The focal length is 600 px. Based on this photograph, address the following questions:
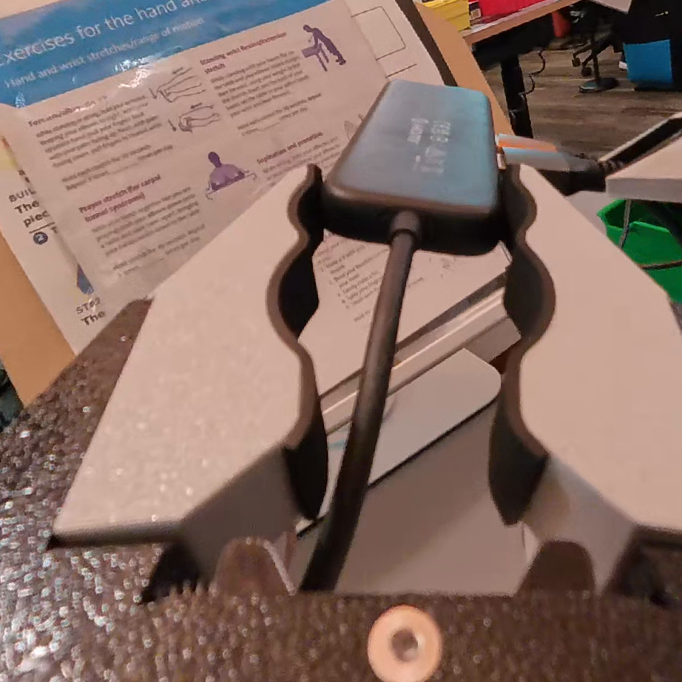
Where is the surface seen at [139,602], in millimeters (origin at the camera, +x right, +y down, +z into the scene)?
(-18, 23, 64)

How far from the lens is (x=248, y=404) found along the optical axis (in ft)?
0.266

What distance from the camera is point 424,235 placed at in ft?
0.396

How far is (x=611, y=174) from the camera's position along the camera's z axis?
0.145 meters

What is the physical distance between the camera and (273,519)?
0.077 meters

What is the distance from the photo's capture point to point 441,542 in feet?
1.253

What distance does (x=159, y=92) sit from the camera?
1.117ft

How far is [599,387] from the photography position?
78mm

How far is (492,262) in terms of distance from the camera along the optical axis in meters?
0.385

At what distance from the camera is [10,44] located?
32.3 cm

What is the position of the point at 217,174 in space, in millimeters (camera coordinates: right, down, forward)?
(-70, -102, 347)
